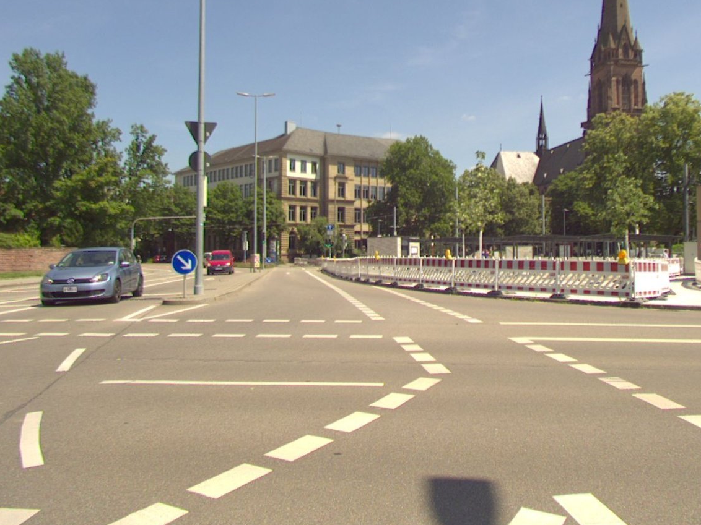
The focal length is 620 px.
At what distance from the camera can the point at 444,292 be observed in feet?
68.1

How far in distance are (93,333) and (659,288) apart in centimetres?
1419

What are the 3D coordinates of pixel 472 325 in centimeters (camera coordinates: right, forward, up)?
(214, 1069, -106)

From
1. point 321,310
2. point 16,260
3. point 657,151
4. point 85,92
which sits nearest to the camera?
point 321,310

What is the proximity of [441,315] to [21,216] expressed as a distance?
78171 mm

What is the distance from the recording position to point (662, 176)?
72.2 metres

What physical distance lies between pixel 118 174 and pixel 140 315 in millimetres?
58605

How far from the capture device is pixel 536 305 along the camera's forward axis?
15414 mm

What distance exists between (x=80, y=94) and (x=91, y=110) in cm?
354

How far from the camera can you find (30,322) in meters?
11.8

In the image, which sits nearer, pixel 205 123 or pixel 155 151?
pixel 205 123

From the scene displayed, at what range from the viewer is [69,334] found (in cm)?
1011

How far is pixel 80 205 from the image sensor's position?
61681 mm

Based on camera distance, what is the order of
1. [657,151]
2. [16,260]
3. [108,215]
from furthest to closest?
[657,151] > [108,215] > [16,260]

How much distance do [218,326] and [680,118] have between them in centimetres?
7266

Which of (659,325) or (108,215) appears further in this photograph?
(108,215)

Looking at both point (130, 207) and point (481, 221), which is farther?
point (130, 207)

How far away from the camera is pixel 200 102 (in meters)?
16.6

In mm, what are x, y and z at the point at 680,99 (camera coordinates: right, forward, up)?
(39197, 69832, 18828)

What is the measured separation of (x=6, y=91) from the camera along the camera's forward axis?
6761cm

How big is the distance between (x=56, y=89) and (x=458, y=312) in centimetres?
6583

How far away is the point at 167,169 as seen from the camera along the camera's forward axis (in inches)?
2717

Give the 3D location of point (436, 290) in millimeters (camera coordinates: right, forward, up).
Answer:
(3020, 21227, -917)
